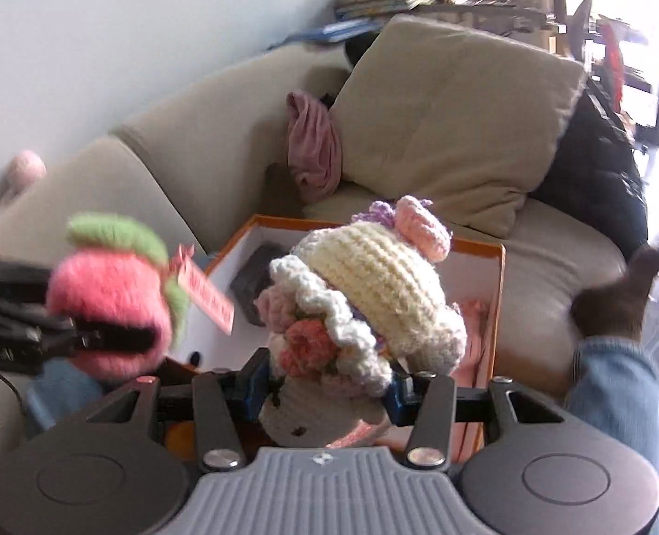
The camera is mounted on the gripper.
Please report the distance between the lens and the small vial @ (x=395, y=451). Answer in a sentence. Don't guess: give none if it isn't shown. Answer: none
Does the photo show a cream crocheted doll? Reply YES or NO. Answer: YES.
